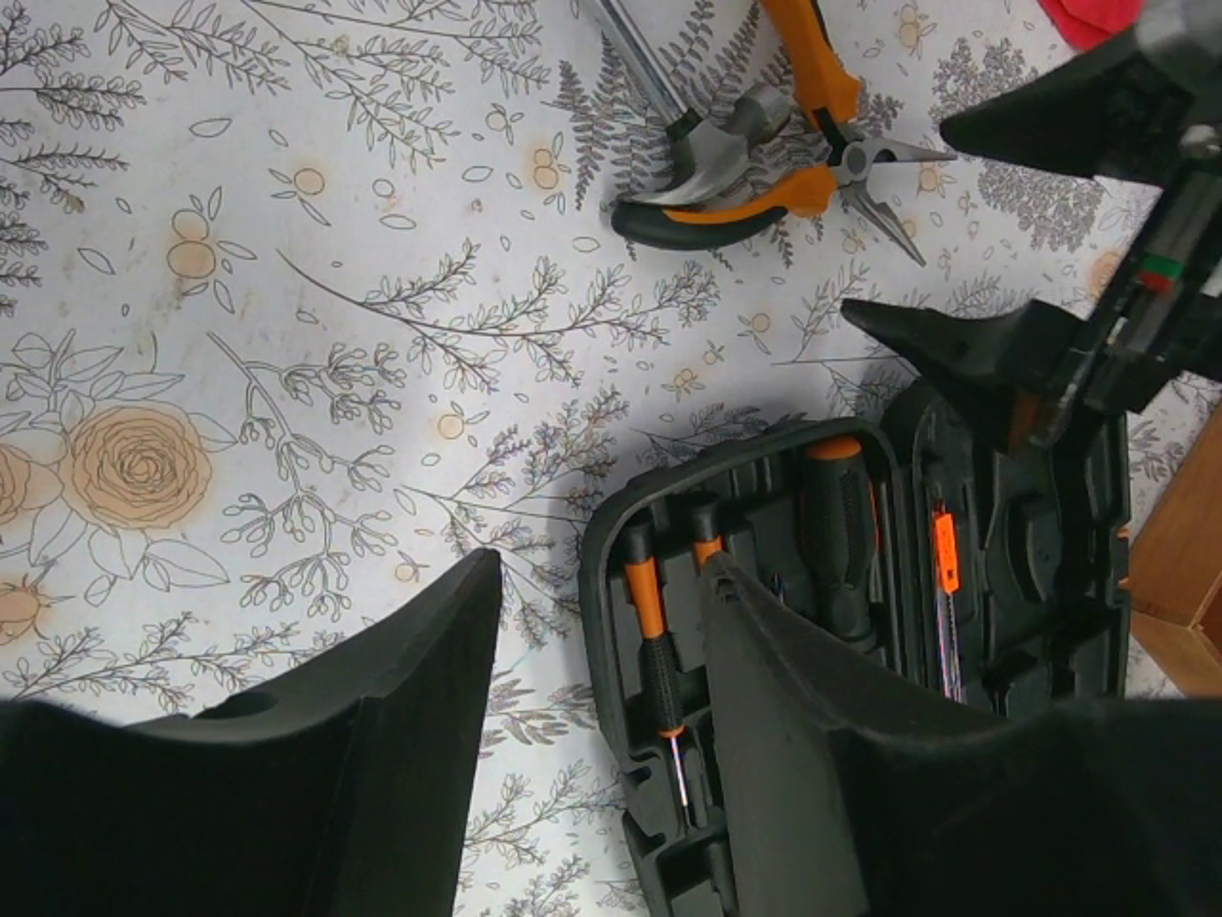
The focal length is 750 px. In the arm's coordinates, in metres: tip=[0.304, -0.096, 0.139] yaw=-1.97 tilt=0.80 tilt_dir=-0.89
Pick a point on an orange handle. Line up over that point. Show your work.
Orange handle: at (642, 574)
Where the gripper would land: (445, 459)
Error right in the picture ~ 0.064 m
Error up in the picture ~ -0.043 m
Picture right, in the arm's axes = (cos(yaw), sin(yaw)) = (cos(-1.97), sin(-1.97)) = (-0.389, -0.921)
Picture up, in the arm's axes = (-sin(yaw), cos(yaw)) = (0.921, -0.389)
Move = error right * picture right + error up * picture up = 0.064 * (-0.389, -0.921) + (-0.043) * (0.921, -0.389) = (-0.064, -0.042) m
Goal = tip + move = (0.304, -0.096) + (-0.064, -0.042) = (0.240, -0.138) m
Length of the move = sqrt((-0.064)**2 + (-0.042)**2) = 0.077 m
Lined up before moving (within 0.02 m)? 0.077 >= 0.02, so no
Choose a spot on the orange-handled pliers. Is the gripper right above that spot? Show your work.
Orange-handled pliers: at (825, 90)
Where the gripper would land: (445, 459)
Error right in the picture ~ 0.145 m
Error up in the picture ~ 0.135 m
Picture right, in the arm's axes = (cos(yaw), sin(yaw)) = (cos(-1.97), sin(-1.97)) = (-0.389, -0.921)
Picture up, in the arm's axes = (-sin(yaw), cos(yaw)) = (0.921, -0.389)
Move = error right * picture right + error up * picture up = 0.145 * (-0.389, -0.921) + 0.135 * (0.921, -0.389) = (0.068, -0.186) m
Goal = tip + move = (0.304, -0.096) + (0.068, -0.186) = (0.372, -0.282) m
Length of the move = sqrt(0.068**2 + (-0.186)**2) = 0.198 m
Lined up (within 0.02 m)? 0.198 >= 0.02, so no
